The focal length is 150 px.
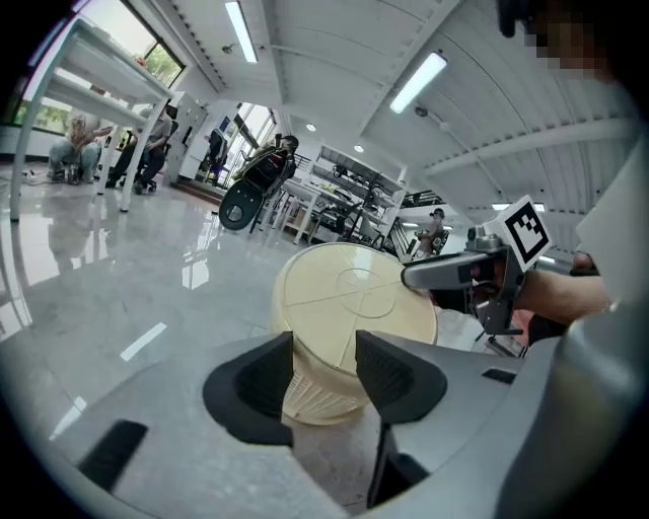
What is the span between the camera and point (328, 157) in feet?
9.811

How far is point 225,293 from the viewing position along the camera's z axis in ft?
1.564

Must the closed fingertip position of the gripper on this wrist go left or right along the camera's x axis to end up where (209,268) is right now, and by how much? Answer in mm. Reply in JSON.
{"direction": "left", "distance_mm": 497}

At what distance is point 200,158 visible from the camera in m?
2.742

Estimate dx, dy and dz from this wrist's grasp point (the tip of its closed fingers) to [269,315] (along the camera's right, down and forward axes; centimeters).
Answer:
(-19.2, 14.3, 37.2)

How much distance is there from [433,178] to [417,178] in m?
0.476

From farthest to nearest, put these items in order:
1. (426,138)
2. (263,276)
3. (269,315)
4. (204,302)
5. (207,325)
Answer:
1. (426,138)
2. (263,276)
3. (269,315)
4. (204,302)
5. (207,325)

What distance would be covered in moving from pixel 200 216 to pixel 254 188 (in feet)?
2.132

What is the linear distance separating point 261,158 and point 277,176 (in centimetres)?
22.7

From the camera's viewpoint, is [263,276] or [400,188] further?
[400,188]

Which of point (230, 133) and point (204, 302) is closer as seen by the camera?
point (204, 302)

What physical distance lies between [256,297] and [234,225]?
0.929 m

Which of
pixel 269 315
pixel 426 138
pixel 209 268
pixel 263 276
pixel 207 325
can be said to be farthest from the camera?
pixel 426 138

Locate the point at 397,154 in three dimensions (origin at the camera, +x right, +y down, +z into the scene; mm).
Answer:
(1770, -2503, 3119)

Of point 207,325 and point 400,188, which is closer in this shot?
point 207,325

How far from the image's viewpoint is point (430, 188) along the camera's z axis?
135.68 inches

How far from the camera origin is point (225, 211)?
1.148m

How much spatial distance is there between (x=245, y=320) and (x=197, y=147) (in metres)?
4.354

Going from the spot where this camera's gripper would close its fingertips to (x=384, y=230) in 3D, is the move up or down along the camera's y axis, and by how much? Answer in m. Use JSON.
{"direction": "up", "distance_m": 0.672}

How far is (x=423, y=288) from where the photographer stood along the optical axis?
0.171 m

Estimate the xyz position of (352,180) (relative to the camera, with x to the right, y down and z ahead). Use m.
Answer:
(0.540, -1.463, 2.731)

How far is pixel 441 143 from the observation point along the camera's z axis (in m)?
2.140

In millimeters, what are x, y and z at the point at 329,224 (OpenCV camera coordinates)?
(75, -498, 2288)

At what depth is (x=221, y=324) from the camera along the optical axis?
0.347 metres

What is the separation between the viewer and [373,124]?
2.561 m

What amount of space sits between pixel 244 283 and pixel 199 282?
0.185 meters

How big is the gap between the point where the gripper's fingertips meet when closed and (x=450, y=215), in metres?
6.070
